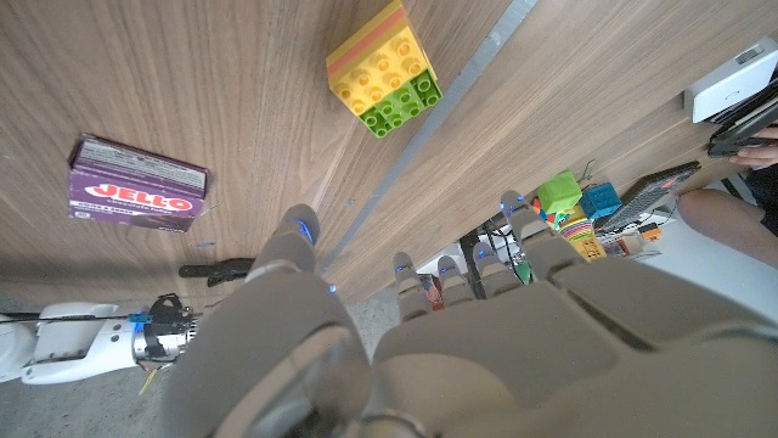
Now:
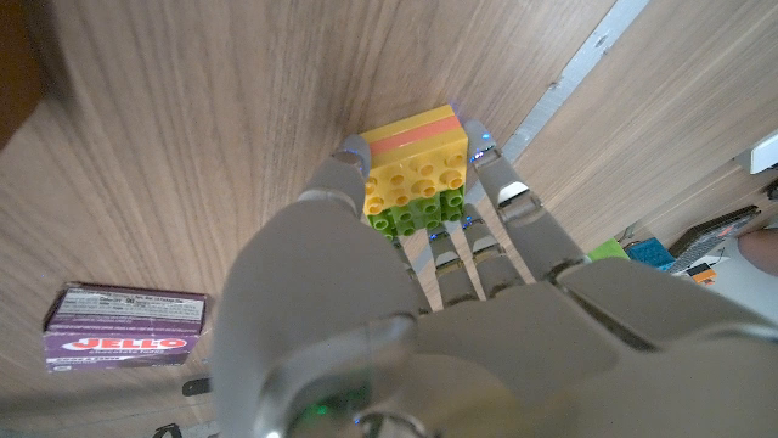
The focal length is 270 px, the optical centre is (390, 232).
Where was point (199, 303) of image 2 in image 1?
[201, 175]
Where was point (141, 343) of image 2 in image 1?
[153, 199]
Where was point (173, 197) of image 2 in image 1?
[185, 53]
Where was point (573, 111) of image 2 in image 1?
[539, 20]
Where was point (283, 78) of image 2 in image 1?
out of view
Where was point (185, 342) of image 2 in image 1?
[191, 205]
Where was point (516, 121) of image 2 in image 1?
[489, 22]
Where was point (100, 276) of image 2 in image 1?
[113, 132]
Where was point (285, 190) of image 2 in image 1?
[285, 62]
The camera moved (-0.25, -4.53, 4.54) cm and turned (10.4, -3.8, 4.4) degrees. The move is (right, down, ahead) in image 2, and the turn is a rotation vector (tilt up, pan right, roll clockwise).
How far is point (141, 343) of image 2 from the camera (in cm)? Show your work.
In image 1: (153, 199)
Lens distortion: small, but non-square pixels can throw off triangulation
Depth by eye ≈ 21.1 cm
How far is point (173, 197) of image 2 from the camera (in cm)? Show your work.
In image 1: (185, 53)
Lens distortion: small, but non-square pixels can throw off triangulation
Depth by eye ≈ 15.8 cm
